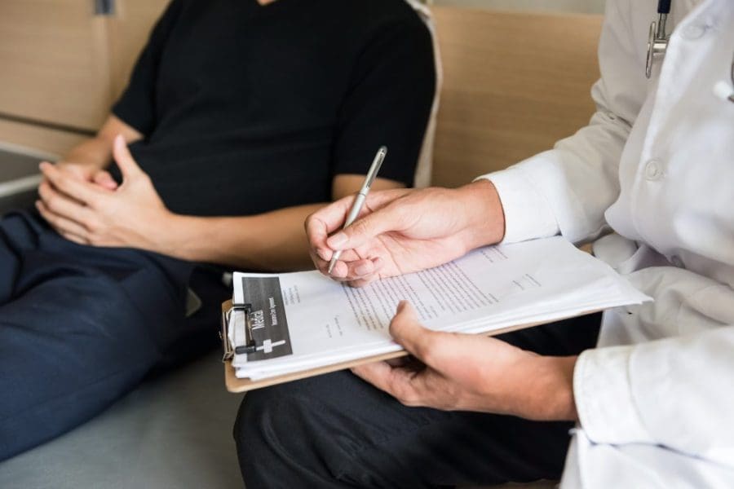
The silver pen near (360,198) vs the lab coat cuff near (607,397), which is nearer the lens? The lab coat cuff.
What's your best estimate of how long the white printed document near (434,292) is? 29.1 cm.
